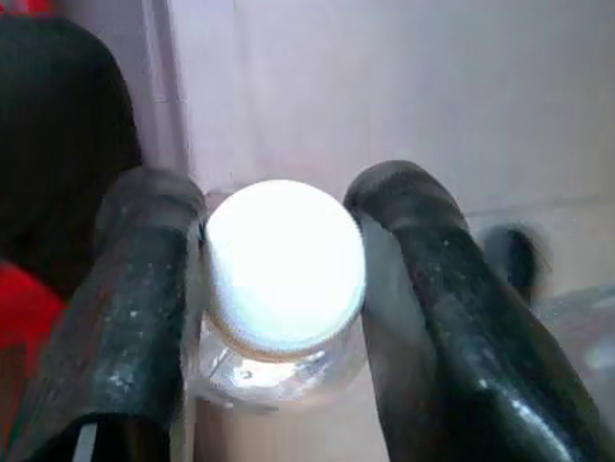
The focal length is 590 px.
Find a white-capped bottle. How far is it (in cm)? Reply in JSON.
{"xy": [283, 265], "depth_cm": 8.6}
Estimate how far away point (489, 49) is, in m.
0.65
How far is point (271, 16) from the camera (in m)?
0.73
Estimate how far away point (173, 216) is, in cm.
7.9
